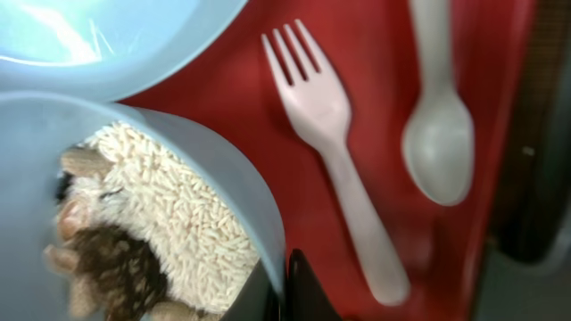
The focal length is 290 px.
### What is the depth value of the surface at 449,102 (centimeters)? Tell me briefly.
The surface at 449,102 appears at a camera distance of 12.3 centimetres.

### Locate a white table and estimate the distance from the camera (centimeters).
I can't spot any white table.

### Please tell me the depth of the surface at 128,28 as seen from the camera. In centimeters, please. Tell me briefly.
The range from the camera to the surface at 128,28 is 10.3 centimetres.

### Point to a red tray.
375,53

